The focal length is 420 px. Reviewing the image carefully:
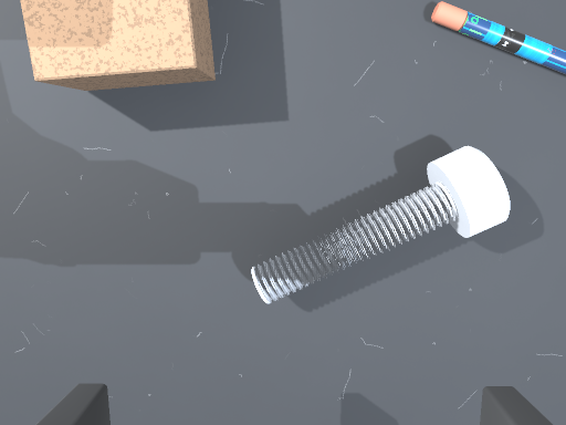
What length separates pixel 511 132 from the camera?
0.672ft

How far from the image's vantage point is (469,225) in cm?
17.8

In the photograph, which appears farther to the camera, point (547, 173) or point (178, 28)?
point (547, 173)

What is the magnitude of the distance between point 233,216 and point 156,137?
54 mm

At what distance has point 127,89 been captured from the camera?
204 millimetres

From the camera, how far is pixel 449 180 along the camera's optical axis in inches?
6.97

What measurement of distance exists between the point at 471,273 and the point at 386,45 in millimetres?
123

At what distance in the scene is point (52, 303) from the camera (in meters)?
0.226

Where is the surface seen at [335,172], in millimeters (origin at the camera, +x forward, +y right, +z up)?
(210, 26, 20)

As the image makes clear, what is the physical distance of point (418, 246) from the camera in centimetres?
21.7

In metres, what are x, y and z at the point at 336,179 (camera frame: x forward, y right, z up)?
(0.211, 0.027, 0.016)

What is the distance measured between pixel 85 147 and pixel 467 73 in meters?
0.189

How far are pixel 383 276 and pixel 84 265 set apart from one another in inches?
6.16

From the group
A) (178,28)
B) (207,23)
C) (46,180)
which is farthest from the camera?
(46,180)

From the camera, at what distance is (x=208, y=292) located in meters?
0.223

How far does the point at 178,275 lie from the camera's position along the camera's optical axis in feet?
0.726

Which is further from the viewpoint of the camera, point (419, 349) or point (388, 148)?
point (419, 349)
